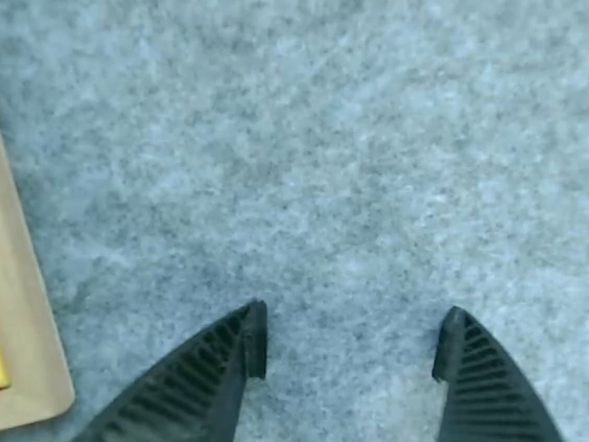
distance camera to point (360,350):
118 mm
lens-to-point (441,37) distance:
111 mm
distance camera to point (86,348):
118 mm
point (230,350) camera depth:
100 mm
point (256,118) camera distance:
114 mm
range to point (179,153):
115 mm
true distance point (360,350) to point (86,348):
69 mm
